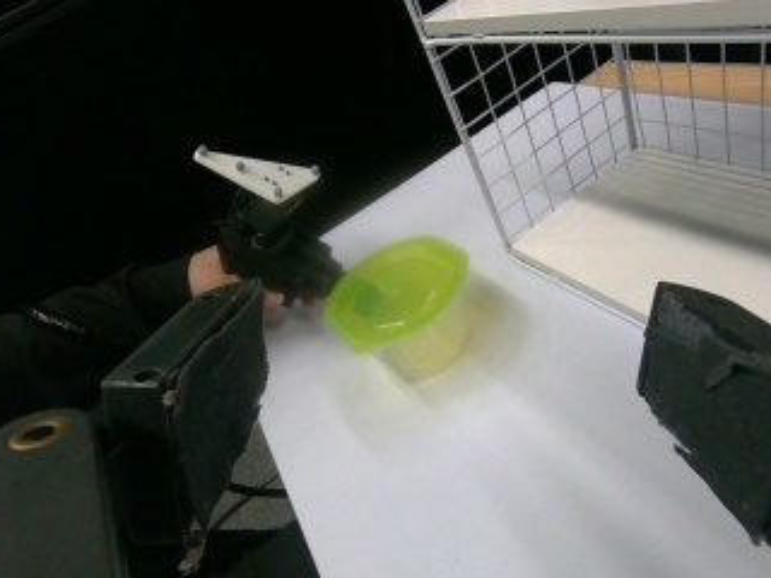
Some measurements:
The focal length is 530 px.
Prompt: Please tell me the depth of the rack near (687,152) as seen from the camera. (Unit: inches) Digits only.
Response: 17.1

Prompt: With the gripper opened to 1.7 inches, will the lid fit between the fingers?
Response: No

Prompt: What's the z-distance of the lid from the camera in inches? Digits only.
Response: 15.6

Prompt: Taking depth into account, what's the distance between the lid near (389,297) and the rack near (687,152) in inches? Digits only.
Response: 10.9

